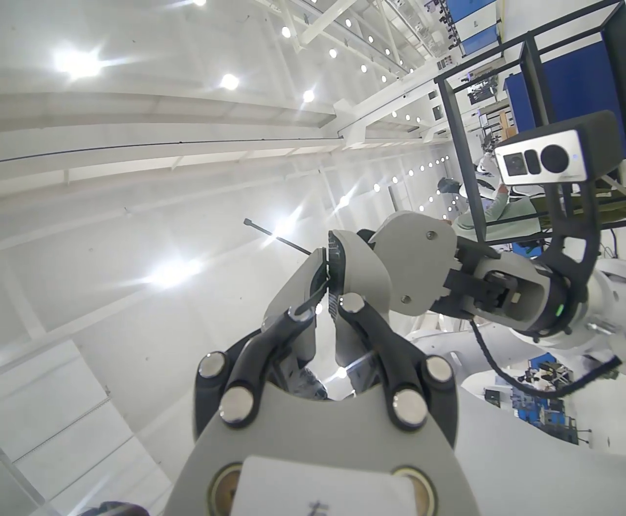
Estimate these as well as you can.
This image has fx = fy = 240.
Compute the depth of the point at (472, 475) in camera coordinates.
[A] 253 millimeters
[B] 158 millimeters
A
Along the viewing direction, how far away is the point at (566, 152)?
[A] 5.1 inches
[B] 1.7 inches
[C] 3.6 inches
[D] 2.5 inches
A
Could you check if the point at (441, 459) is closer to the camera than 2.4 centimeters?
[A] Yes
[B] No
B
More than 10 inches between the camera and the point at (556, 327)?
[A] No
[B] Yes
A
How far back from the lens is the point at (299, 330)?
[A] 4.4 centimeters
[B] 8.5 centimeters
B
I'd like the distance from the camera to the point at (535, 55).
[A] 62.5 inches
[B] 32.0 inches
B
